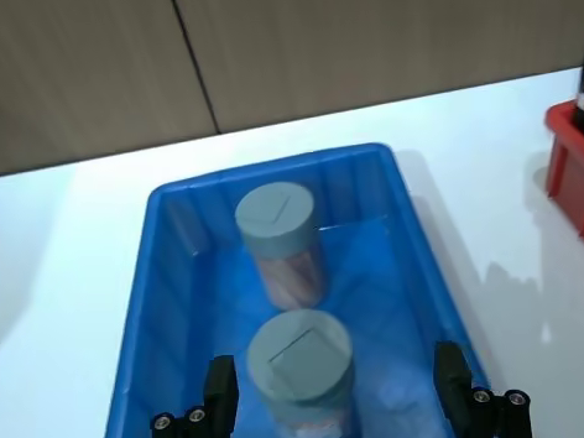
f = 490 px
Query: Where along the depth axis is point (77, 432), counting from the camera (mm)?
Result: Roughly 305 mm
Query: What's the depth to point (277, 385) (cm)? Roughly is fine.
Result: Roughly 21 cm
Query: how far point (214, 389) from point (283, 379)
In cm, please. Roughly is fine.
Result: Roughly 5 cm
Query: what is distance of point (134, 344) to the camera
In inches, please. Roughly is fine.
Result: Roughly 10 in
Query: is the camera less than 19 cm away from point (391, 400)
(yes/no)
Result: No
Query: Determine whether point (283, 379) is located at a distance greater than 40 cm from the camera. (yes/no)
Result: No
